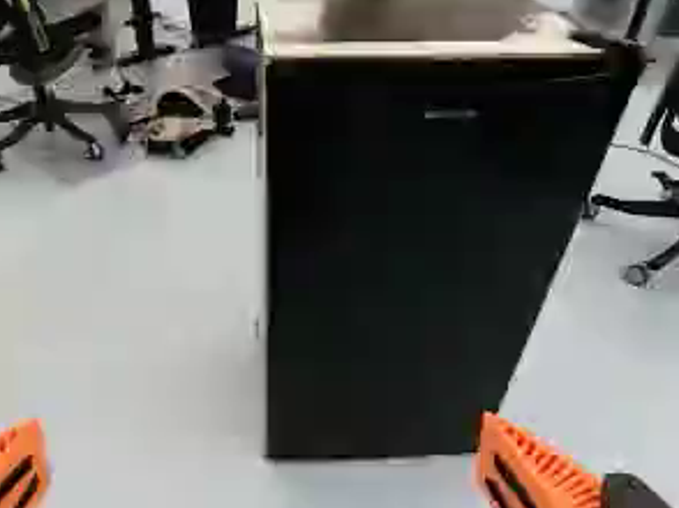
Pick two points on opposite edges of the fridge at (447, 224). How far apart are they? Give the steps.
Physical span ≈ 46.6 cm
Opposite edges: (265, 221), (577, 227)
Apparent span = √((577 − 265)² + (227 − 221)²) = 312 px
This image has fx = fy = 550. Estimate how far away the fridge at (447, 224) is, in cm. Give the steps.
Depth = focal length × physical span / apparent span = 550 × 46.6 / 312 = 82.1 cm
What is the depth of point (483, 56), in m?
0.684
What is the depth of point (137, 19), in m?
3.288
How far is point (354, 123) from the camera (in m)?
0.707
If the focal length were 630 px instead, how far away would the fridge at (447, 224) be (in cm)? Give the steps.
Depth = focal length × physical span / apparent span = 630 × 46.6 / 312 = 94.1 cm
